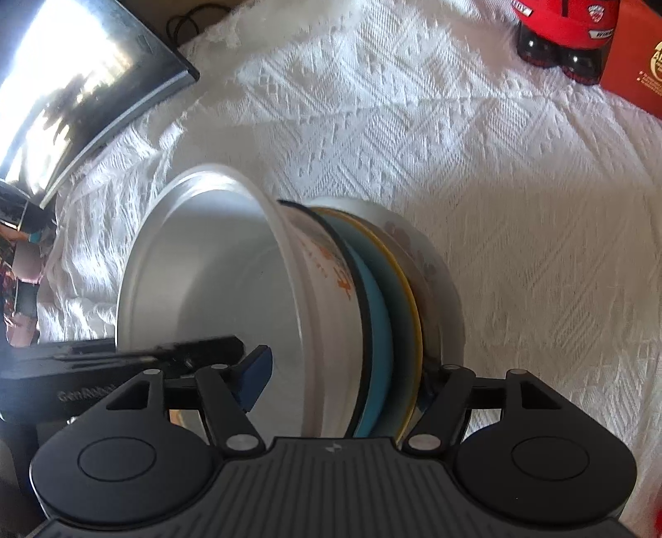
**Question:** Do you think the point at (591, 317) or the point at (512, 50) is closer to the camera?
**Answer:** The closer one is the point at (591, 317).

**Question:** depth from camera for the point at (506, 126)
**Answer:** 19.4cm, roughly.

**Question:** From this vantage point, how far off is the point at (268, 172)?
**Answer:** Maybe 27.9cm.

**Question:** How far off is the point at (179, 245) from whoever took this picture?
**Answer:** Approximately 12.6cm.

